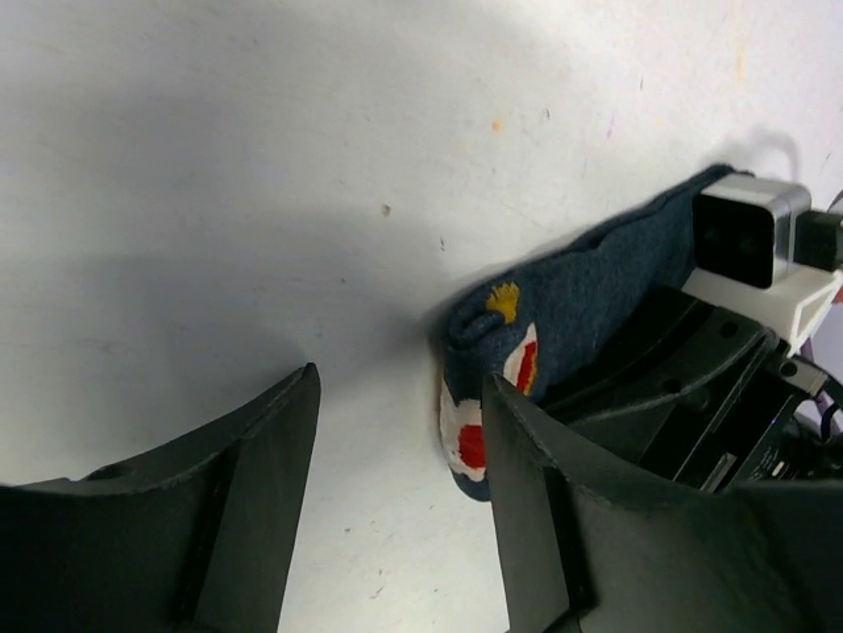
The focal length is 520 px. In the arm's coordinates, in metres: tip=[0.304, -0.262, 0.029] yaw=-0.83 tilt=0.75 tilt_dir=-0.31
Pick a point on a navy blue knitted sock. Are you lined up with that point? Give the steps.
Navy blue knitted sock: at (543, 319)
Spot straight below the gripper: (362, 352)
Error right in the image ~ 0.070 m
Error up in the image ~ -0.007 m, after correcting for the viewing angle (in raw pixels, the point is above the landing spot)
Image right, in the arm's axes = (cos(yaw), sin(yaw)) = (cos(-0.83), sin(-0.83)) = (0.675, -0.738)
Image up, in the arm's axes = (-sin(yaw), cos(yaw)) = (0.738, 0.675)
Move = error right * image right + error up * image up = 0.070 * (0.675, -0.738) + (-0.007) * (0.738, 0.675) = (0.042, -0.056) m
Target = tip + move = (0.304, -0.262) + (0.042, -0.056) = (0.346, -0.318) m
Length of the move = sqrt(0.042**2 + (-0.056)**2) = 0.070 m
Lined up (within 0.02 m)? 0.070 >= 0.02, so no
